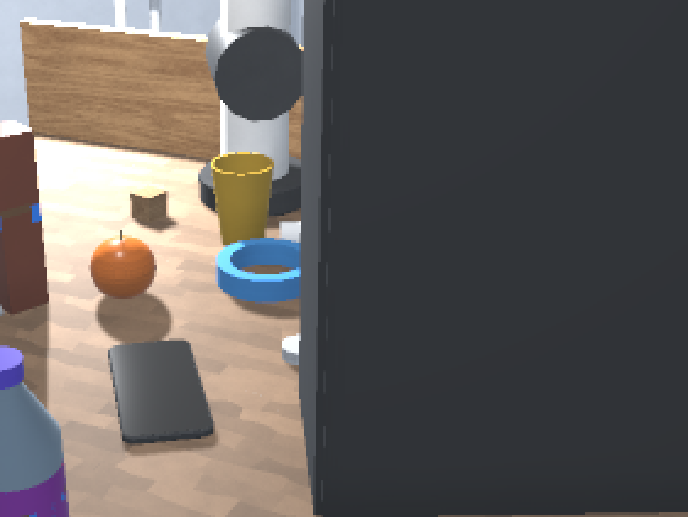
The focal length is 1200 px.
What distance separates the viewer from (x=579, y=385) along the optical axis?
85.2 centimetres

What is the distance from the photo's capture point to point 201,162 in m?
1.55

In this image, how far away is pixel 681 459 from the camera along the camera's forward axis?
887mm

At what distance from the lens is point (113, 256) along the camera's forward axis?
3.789 feet

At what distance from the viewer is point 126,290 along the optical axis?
3.812 ft

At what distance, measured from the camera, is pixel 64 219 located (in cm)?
137.0

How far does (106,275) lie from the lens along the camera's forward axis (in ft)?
3.79

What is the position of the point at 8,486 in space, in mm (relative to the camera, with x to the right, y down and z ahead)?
(-204, 139, 708)

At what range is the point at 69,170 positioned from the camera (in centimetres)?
151.4

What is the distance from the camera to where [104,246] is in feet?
3.83

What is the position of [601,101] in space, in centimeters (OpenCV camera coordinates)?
(15.6, -9.6, 76.5)

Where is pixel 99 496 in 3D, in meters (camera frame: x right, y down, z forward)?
(-0.186, 0.181, 0.892)
